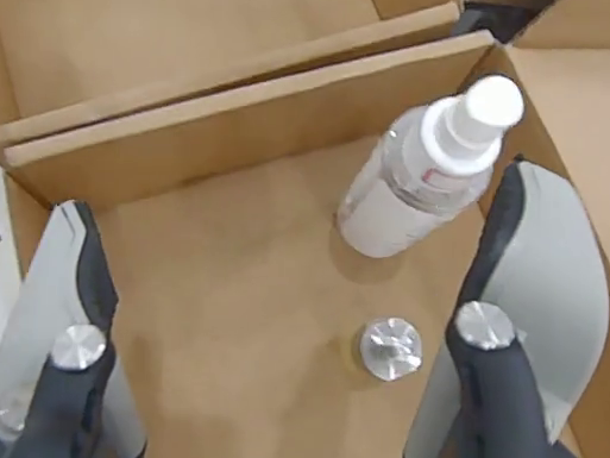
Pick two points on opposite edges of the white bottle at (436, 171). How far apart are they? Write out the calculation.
Physical size ≈ 3.8 cm
Endpoints: (400, 117), (462, 209)
Size in pixels = √((462 - 400)² + (209 - 117)²) = 111 px
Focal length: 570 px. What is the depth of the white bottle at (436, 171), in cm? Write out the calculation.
Distance from the camera = focal length · physical size / size in pixels = 570 · 3.8 / 111 = 19.5 cm
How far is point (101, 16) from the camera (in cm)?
30.6
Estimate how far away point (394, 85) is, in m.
0.256
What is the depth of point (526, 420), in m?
0.075
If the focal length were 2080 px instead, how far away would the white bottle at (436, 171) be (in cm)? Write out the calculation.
Distance from the camera = focal length · physical size / size in pixels = 2080 · 3.8 / 111 = 71.2 cm
